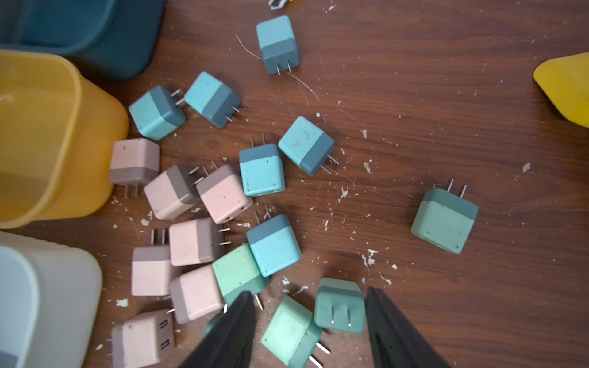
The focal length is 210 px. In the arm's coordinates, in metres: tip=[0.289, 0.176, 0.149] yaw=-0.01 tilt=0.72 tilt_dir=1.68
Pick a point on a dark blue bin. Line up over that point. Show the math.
Dark blue bin: pixel (103, 33)
Going straight down, the gripper lands at: (317, 267)
Offset right in the picture ~ -0.226 m
Offset up in the picture ~ 0.226 m
Picture right, in the arm's axes = (cos(yaw), sin(yaw)) = (cos(-0.01), sin(-0.01)) = (1.000, -0.010)
Picture up, in the arm's axes = (-sin(yaw), cos(yaw)) = (0.010, 1.000)
Move = offset right * picture right + offset up * picture up = -0.226 * (1.000, -0.010) + 0.226 * (0.010, 1.000) = (-0.224, 0.228) m
Target = tip + move = (0.289, 0.176) + (-0.224, 0.228) = (0.065, 0.404) m
Length of the move = sqrt((-0.224)**2 + 0.228**2) = 0.320 m
Lined up to begin with (within 0.02 m)? 0.320 >= 0.02, so no
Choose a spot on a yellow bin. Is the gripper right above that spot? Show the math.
Yellow bin: pixel (70, 169)
Going straight down, the gripper lands at: (317, 267)
Offset right in the picture ~ -0.243 m
Offset up in the picture ~ 0.088 m
Picture right, in the arm's axes = (cos(yaw), sin(yaw)) = (cos(-0.01), sin(-0.01)) = (1.000, -0.010)
Picture up, in the arm's axes = (-sin(yaw), cos(yaw)) = (0.010, 1.000)
Move = offset right * picture right + offset up * picture up = -0.243 * (1.000, -0.010) + 0.088 * (0.010, 1.000) = (-0.242, 0.090) m
Target = tip + move = (0.289, 0.176) + (-0.242, 0.090) = (0.047, 0.266) m
Length of the move = sqrt((-0.242)**2 + 0.090**2) = 0.258 m
Lined up (within 0.02 m)? 0.258 >= 0.02, so no
